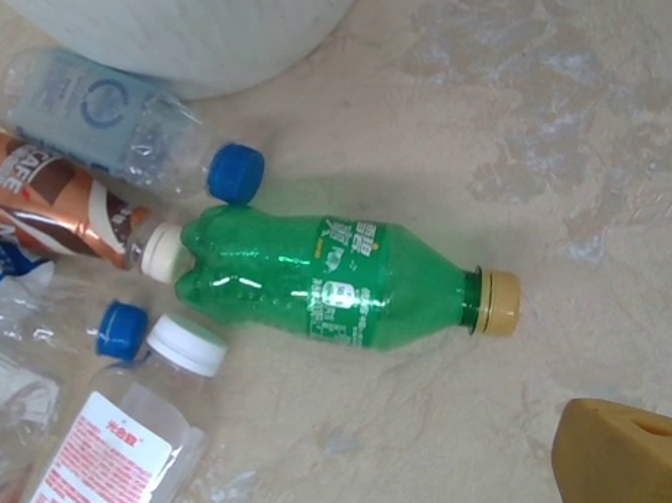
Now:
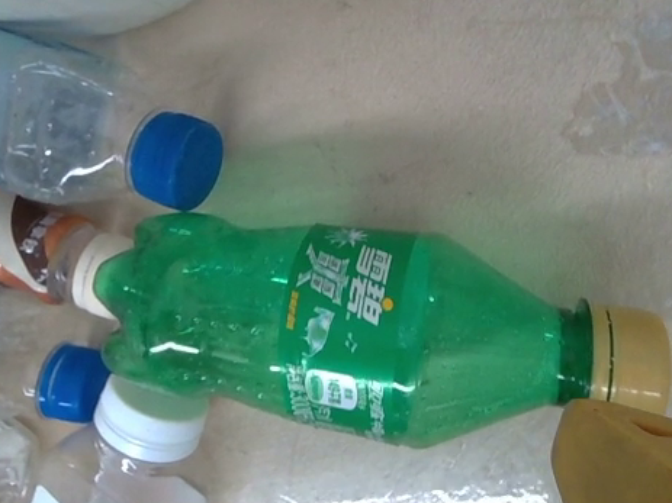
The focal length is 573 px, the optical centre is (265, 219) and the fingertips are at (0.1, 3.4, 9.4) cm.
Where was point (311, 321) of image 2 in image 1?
[330, 253]
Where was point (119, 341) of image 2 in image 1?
[192, 276]
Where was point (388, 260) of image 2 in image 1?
[374, 227]
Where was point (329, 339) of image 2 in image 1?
[340, 263]
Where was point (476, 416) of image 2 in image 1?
[417, 326]
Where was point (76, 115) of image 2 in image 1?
[181, 134]
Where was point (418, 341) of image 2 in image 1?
[390, 276]
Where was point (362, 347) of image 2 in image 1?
[359, 268]
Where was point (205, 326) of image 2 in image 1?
[256, 263]
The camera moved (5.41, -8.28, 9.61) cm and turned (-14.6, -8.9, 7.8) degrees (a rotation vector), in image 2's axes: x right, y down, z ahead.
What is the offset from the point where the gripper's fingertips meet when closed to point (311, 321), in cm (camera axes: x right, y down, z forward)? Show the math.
Match in image 1: (330, 253)
Lens distortion: small
With the camera's turn undone = (330, 253) rotated by (14.6, 8.9, -7.8) degrees = (419, 88)
Shift in y = 88 − 321 = -233 px
Pixels from centre = 88 − 219 = -131 px
Depth = (focal length × move down − pixels from centre × move ahead) / shift = (573 × (-8.28) − (-131) × 9.61) / (-233) = (-4744.44 − (-1258.91)) / (-233) = -3485.53 / (-233) = 15.0 cm
Right of the camera = (x − centre x) × depth / focal length = (311 − 265) × 15.0 / 573 = 1.2 cm
Down from the camera = (y − centre y) × depth / focal length = (321 − 219) × 15.0 / 573 = 2.7 cm
Offset = (right, down, depth) − fingertips = (1.2, 2.7, 15.0) − (0.1, 3.4, 9.4) = (1.1, -0.7, 5.6) cm
Between the fingers? no
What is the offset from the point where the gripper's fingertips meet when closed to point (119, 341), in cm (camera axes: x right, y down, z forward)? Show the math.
Match in image 1: (192, 276)
Lens distortion: small
With the camera's turn undone = (192, 276) rotated by (14.6, 8.9, -7.8) degrees = (280, 133)
Shift in y = 133 − 341 = -208 px
Pixels from centre = 133 − 219 = -86 px
Depth = (focal length × move down − pixels from centre × move ahead) / shift = (573 × (-8.28) − (-86) × 9.61) / (-208) = (-4744.44 − (-826.46)) / (-208) = -3917.98 / (-208) = 18.8 cm
Right of the camera = (x − centre x) × depth / focal length = (119 − 265) × 18.8 / 573 = -4.8 cm
Down from the camera = (y − centre y) × depth / focal length = (341 − 219) × 18.8 / 573 = 4.0 cm
Offset = (right, down, depth) − fingertips = (-4.8, 4.0, 18.8) − (0.1, 3.4, 9.4) = (-4.9, 0.6, 9.4) cm
Between the fingers? no
